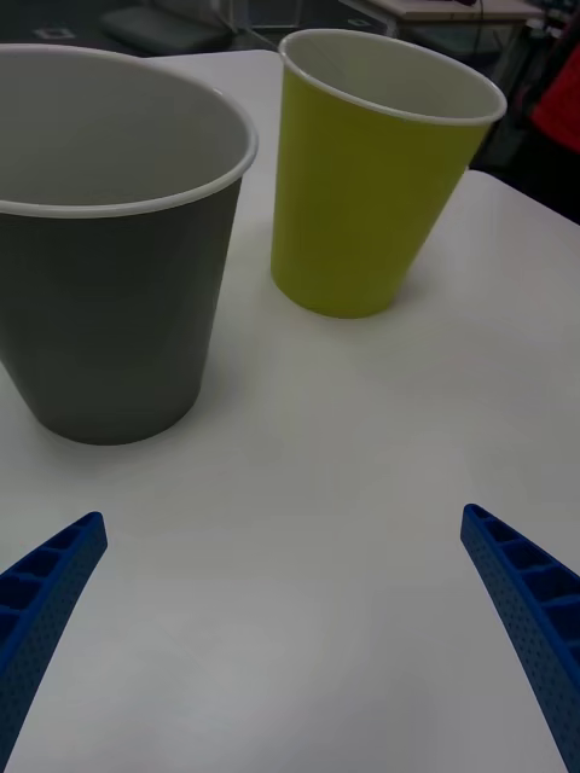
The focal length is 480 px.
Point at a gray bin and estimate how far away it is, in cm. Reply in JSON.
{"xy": [109, 278], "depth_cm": 25.0}
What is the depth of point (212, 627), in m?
0.323
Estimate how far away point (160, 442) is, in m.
0.406
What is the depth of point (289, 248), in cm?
50.5
